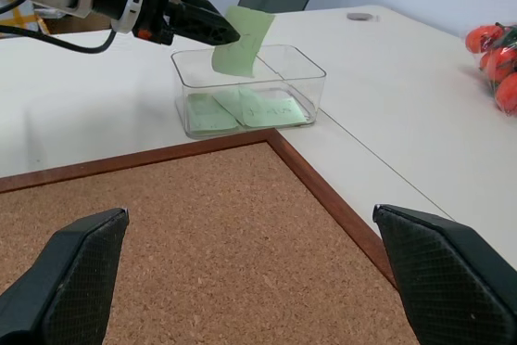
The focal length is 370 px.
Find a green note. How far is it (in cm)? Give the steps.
Position in the image: (233, 59)
Endpoints: (230, 74), (252, 10)
Size in pixels = sqrt((252 - 230)**2 + (74 - 10)**2) = 68 px
Physical size ~ 6.8 cm
Depth = focal length * physical size / size in pixels = 370 * 6.8 / 68 = 37.0 cm
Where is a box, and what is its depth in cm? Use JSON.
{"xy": [281, 97], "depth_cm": 37.8}
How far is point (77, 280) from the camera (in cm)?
6.7
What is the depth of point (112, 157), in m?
0.318
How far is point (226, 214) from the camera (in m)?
0.265
